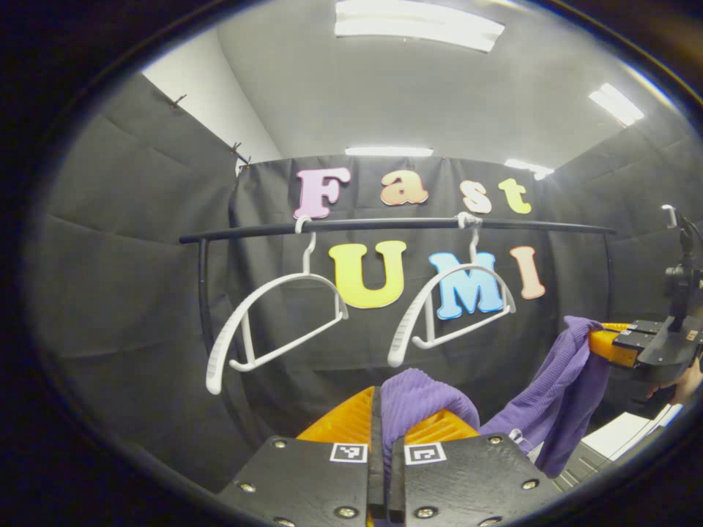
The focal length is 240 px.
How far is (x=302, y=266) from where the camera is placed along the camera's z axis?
1.037 metres

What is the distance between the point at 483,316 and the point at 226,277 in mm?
1171

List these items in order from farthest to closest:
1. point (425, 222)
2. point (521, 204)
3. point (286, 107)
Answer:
1. point (286, 107)
2. point (521, 204)
3. point (425, 222)

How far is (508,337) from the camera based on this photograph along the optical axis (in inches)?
31.15

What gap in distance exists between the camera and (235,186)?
46.62 inches

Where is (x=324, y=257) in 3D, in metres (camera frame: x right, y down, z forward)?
(-0.119, -0.031, 1.027)

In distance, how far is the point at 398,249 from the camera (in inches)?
39.14

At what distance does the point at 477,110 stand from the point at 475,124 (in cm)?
23.4

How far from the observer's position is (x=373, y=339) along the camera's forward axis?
2.758ft

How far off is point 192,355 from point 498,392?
4.257 feet

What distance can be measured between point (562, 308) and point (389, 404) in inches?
43.89

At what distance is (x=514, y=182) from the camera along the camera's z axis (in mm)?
1014

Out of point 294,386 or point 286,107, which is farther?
point 286,107

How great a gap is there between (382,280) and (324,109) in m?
2.182

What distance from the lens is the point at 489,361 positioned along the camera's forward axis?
76.9 centimetres

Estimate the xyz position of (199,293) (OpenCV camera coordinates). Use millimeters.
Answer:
(-272, 57, 351)

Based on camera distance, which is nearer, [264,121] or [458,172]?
[458,172]

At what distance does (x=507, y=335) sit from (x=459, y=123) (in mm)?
2353

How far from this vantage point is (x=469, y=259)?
36.30 inches

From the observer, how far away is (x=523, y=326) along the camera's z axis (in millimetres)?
798

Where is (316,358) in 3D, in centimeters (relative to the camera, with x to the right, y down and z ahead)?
(-14.6, 42.0, 84.8)

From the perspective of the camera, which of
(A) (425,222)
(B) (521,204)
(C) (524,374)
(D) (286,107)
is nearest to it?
(A) (425,222)

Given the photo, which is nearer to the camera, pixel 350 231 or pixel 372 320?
pixel 372 320
